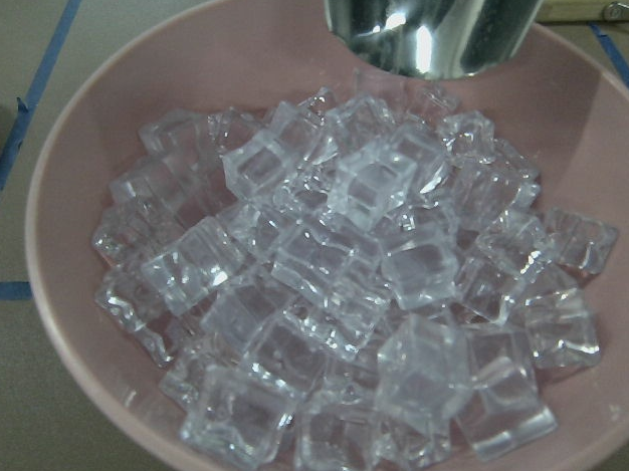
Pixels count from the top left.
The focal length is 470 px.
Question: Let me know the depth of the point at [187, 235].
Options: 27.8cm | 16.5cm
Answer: 16.5cm

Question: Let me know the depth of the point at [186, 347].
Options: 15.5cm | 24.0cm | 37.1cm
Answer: 15.5cm

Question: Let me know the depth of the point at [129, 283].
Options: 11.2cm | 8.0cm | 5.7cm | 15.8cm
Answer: 15.8cm

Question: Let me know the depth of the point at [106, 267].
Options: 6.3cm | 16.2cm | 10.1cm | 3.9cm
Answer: 16.2cm

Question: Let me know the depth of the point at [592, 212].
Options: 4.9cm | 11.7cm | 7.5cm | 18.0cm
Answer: 18.0cm

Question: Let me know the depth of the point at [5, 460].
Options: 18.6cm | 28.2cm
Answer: 18.6cm

